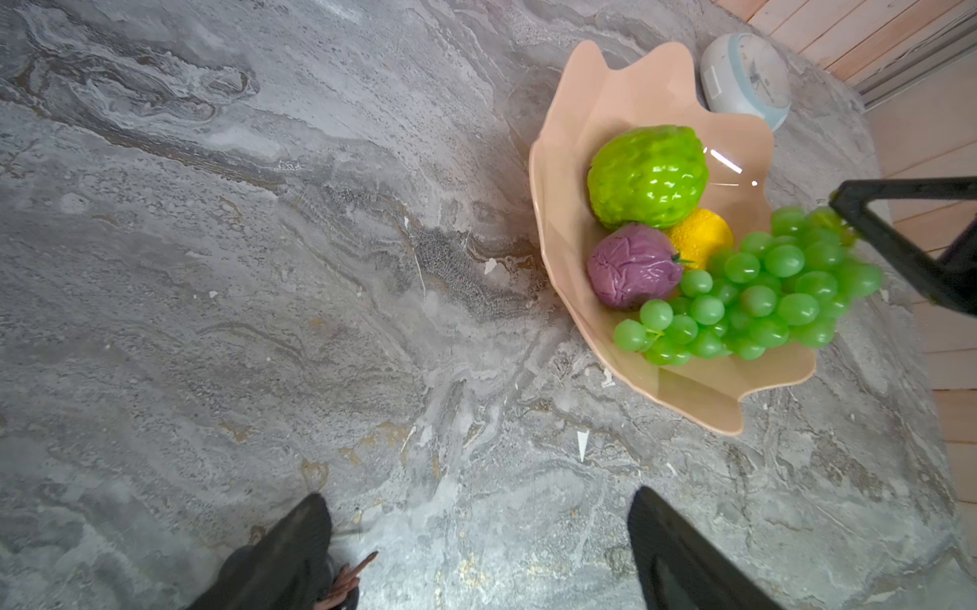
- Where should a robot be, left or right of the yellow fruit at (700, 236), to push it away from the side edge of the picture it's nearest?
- Right.
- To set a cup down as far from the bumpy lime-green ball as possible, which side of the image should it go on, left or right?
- Left.
